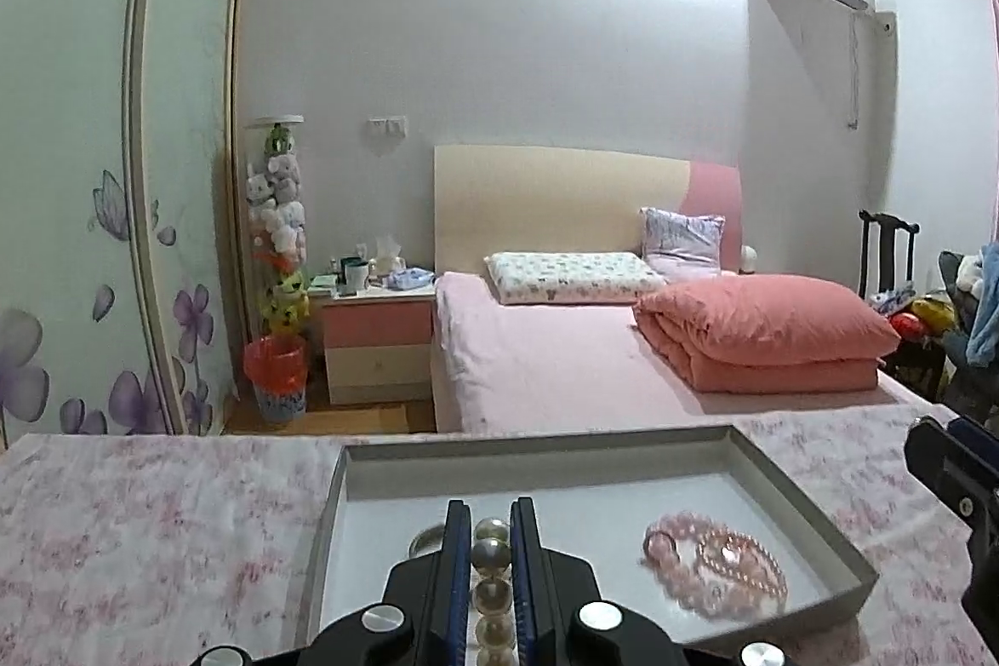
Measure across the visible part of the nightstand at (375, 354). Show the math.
True size: about 46.9 cm
Endpoints: (371, 287), (379, 402)
Size in pixels = sqrt((379 - 371)^2 + (402 - 287)^2) = 115 px
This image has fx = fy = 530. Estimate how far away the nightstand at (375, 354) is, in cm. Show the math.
Depth = focal length * true size / size in pixels = 530 * 46.9 / 115 = 216.1 cm
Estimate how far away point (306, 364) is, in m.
2.020
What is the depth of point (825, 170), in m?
2.349
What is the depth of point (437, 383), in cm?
176.6
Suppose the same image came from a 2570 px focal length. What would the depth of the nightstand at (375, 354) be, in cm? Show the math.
Depth = focal length * true size / size in pixels = 2570 * 46.9 / 115 = 1048.1 cm
